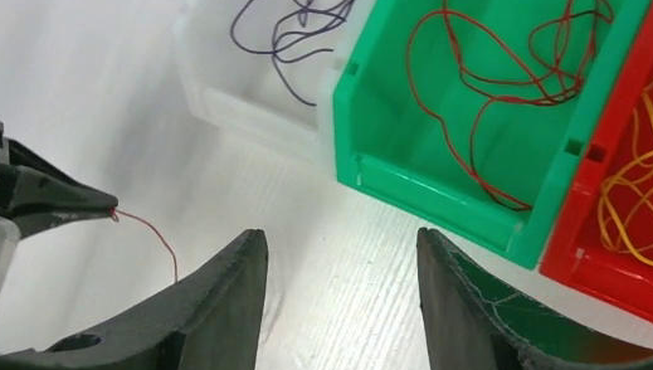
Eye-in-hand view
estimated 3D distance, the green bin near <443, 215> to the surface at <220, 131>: 18.7 cm.
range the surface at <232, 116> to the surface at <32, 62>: 25.7 cm.
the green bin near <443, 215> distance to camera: 28.6 cm.
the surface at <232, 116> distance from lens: 35.3 cm.
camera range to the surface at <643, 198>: 27.3 cm.
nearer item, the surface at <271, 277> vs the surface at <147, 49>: The surface at <271, 277>.
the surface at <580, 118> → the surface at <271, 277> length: 21.8 cm.
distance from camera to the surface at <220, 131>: 39.9 cm.
